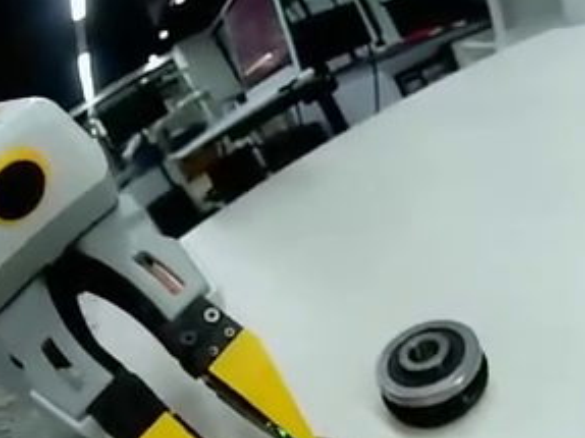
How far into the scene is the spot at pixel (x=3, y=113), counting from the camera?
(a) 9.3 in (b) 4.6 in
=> b
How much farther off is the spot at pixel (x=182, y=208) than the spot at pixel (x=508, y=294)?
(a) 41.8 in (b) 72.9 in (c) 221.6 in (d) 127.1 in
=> d
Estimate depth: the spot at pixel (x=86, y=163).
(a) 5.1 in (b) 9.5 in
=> a
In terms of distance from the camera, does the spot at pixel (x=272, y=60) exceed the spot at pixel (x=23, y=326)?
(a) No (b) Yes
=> b
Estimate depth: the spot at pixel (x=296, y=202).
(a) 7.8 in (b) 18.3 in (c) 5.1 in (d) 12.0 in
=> b
